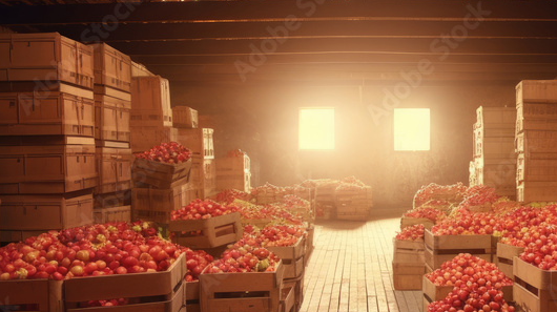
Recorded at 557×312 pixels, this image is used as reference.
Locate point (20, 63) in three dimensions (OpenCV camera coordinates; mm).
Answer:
(-2946, -1065, 6498)

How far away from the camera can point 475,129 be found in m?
11.7

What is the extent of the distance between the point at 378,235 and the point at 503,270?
6130mm

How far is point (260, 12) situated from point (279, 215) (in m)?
3.58

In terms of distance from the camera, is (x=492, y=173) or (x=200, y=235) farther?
(x=492, y=173)

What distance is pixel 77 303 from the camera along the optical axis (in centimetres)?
430

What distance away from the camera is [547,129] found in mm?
8506

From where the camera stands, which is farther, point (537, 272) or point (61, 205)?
point (61, 205)

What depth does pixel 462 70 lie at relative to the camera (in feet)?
43.8

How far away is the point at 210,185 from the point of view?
11.7 meters

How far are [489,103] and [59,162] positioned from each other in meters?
13.5

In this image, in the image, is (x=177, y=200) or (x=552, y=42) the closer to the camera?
(x=177, y=200)

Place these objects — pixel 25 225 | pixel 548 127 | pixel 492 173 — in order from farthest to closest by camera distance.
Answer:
pixel 492 173 → pixel 548 127 → pixel 25 225

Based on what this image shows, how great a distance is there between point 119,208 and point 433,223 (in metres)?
5.26

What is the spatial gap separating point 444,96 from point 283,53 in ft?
24.6

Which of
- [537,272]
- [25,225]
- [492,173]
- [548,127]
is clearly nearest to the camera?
[537,272]

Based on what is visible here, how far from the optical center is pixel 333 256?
9.48 metres

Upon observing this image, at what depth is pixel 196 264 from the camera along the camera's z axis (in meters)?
5.42

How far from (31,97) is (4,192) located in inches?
47.4

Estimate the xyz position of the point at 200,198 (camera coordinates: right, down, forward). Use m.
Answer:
(-1.56, 0.89, 10.85)

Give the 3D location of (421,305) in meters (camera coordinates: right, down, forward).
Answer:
(1.82, 1.89, 6.15)

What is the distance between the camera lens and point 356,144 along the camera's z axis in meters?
16.9

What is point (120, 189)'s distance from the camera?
8325 millimetres
